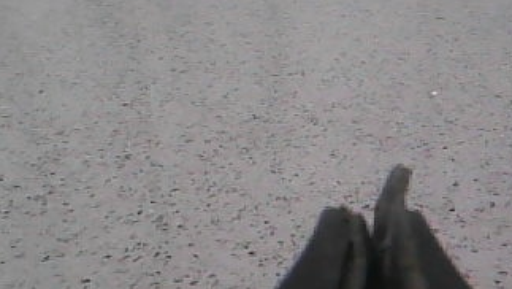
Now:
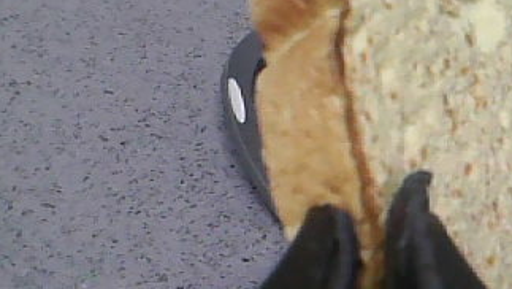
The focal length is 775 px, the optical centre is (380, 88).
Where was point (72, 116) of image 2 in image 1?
[413, 30]
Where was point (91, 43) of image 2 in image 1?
[423, 2]
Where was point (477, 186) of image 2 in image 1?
out of view
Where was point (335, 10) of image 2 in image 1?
out of view
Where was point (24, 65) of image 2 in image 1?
[374, 8]
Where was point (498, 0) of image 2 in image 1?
out of view
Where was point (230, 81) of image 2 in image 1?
out of view
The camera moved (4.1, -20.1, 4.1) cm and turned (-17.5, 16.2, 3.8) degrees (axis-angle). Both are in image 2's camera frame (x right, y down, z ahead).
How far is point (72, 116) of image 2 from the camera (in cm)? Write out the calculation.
In image 1: (413, 30)
Lens distortion: small
Corrected for the turn = (413, 30) rotated by (17.5, -16.2, -3.8) degrees = (170, -224)
Shift in y = -224 - 116 = -340 px
Pixels from centre = -224 - 88 = -312 px
Depth = (focal length × move down - pixels from centre × move ahead) / shift = (775 × (-20.1) - (-312) × 4.1) / (-340) = (-15577.5 - (-1279.2)) / (-340) = -14298.3 / (-340) = 42.1 cm
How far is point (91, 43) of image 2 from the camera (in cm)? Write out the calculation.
In image 1: (423, 2)
Lens distortion: small
Corrected for the turn = (423, 2) rotated by (17.5, -16.2, -3.8) degrees = (178, -257)
Shift in y = -257 - 43 = -300 px
Pixels from centre = -257 - 88 = -345 px
Depth = (focal length × move down - pixels from centre × move ahead) / shift = (775 × (-20.1) - (-345) × 4.1) / (-300) = (-15577.5 - (-1414.5)) / (-300) = -14163 / (-300) = 47.2 cm
